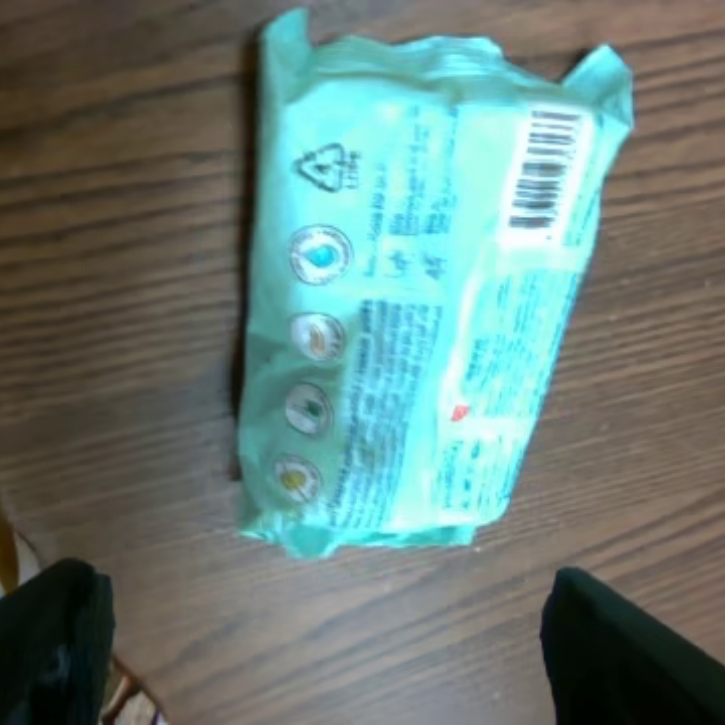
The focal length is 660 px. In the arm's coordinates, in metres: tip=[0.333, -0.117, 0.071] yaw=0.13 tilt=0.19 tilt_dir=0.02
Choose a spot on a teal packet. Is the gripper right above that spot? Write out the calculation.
Teal packet: pixel (436, 154)
Where the gripper would land: (266, 390)
Gap right in the image ≈ 0.033 m
Gap up in the image ≈ 0.052 m
Image right, in the arm's axes = (cos(yaw), sin(yaw)) = (cos(0.13), sin(0.13)) = (0.992, 0.130)
Image up, in the arm's axes = (-sin(yaw), cos(yaw)) = (-0.130, 0.992)
Move = gap right * image right + gap up * image up = 0.033 * (0.992, 0.130) + 0.052 * (-0.130, 0.992) = (0.026, 0.056) m
Target = tip + move = (0.333, -0.117) + (0.026, 0.056) = (0.359, -0.061) m
Length of the move = sqrt(0.026^2 + 0.056^2) = 0.062 m
Lined up (within 0.02 m)? 0.062 >= 0.02, so no
